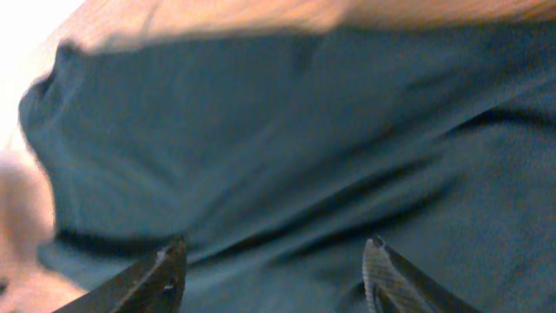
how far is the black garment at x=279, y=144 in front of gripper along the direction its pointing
About 17 cm, forward only.
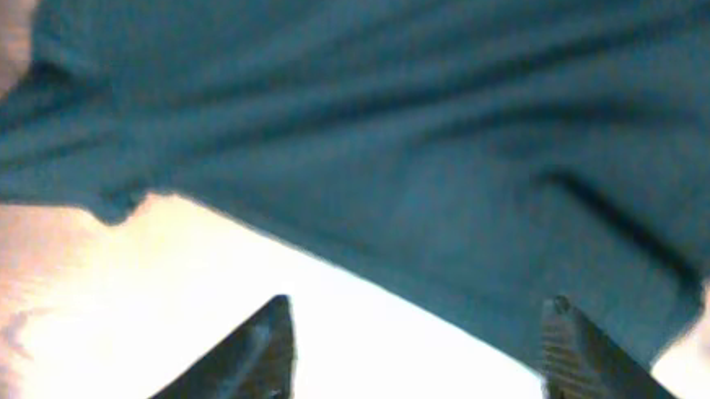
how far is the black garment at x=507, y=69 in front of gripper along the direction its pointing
About 28 cm, forward only.
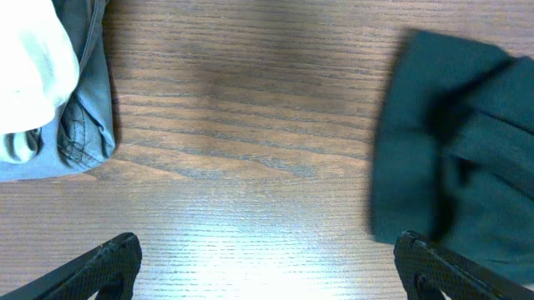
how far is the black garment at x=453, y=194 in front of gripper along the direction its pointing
About 12 cm, forward only.
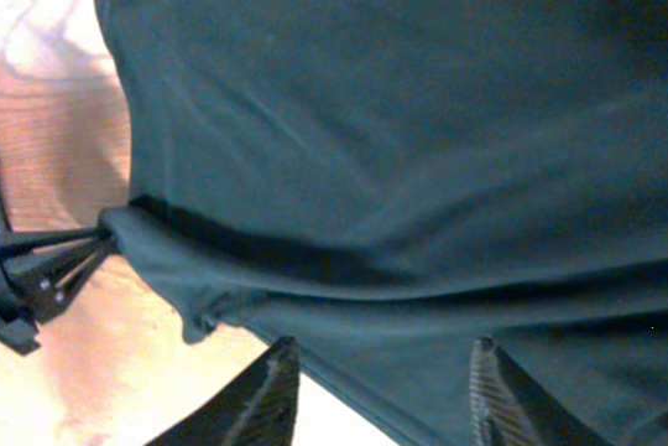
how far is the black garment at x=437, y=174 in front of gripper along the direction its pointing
About 16 cm, forward only.
